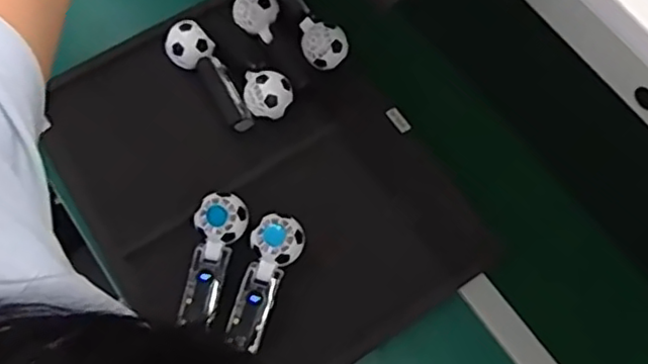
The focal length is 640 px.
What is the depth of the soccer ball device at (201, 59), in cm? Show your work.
Edges: (168, 30), (254, 124)
True span ≈ 17.5 cm
Apparent span = √((254 − 168)² + (124 − 30)²) = 127 px
Depth = focal length × true span / apparent span = 640 × 17.5 / 127 = 88.2 cm
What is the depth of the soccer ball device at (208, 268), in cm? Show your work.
Edges: (225, 193), (203, 325)
True span ≈ 16.4 cm
Apparent span = √((225 − 203)² + (325 − 193)²) = 134 px
Depth = focal length × true span / apparent span = 640 × 16.4 / 134 = 78.3 cm
